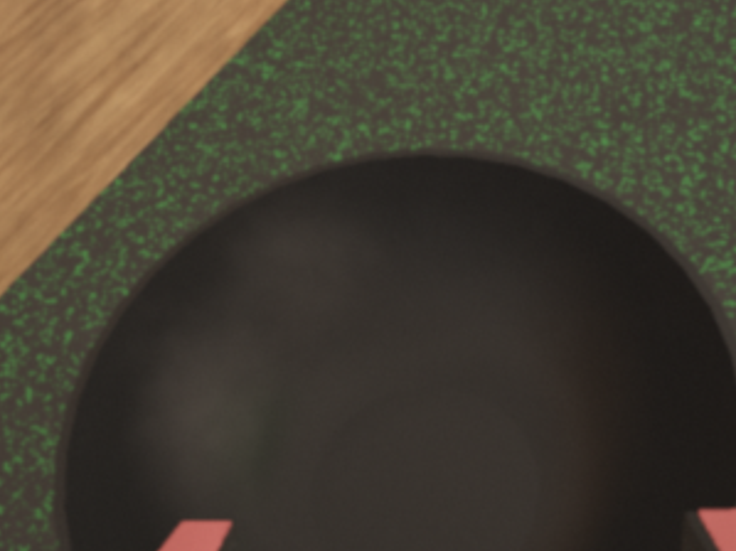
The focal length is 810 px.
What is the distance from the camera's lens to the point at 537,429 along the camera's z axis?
0.837 feet

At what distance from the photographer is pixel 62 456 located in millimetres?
217

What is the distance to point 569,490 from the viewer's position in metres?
0.239

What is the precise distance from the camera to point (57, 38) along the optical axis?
0.706 metres

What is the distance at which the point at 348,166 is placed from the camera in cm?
26.1

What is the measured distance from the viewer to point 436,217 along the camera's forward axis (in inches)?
10.58

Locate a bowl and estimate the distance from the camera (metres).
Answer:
[414,458], 0.259 metres

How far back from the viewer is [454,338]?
0.277 meters
